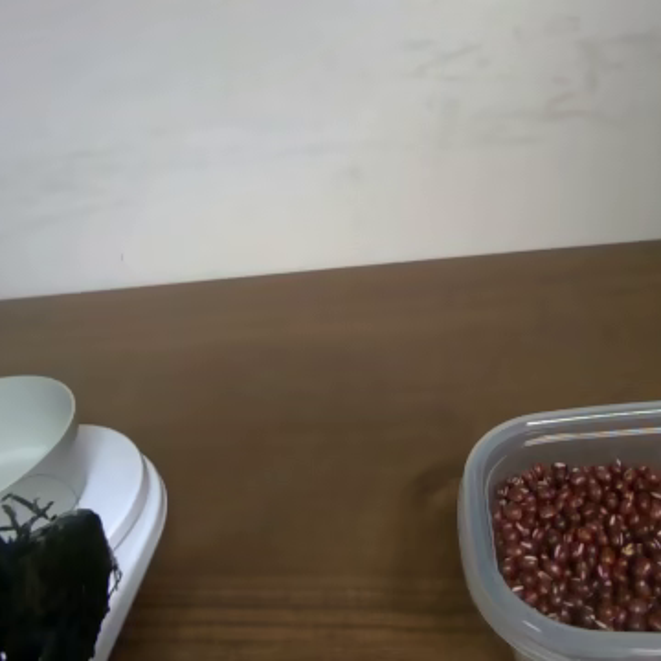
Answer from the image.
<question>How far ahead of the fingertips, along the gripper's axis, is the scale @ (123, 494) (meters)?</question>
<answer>around 0.174 m</answer>
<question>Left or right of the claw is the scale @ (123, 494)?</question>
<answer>left</answer>
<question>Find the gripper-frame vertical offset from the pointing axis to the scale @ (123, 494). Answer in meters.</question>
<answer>down 0.137 m</answer>
